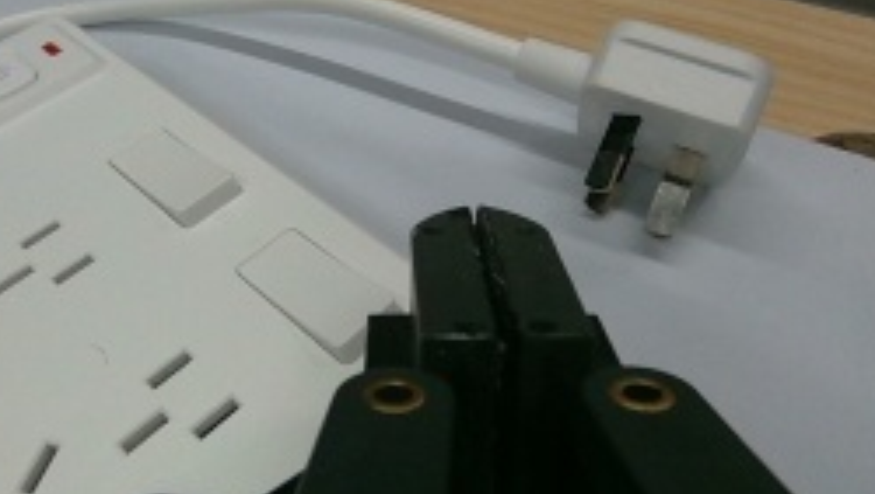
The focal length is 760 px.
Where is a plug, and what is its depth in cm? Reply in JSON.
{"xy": [673, 92], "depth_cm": 15.1}
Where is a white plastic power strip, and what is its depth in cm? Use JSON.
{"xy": [71, 296], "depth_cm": 13.4}
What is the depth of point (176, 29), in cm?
23.4
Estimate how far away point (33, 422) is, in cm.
11.8
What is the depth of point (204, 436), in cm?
11.4
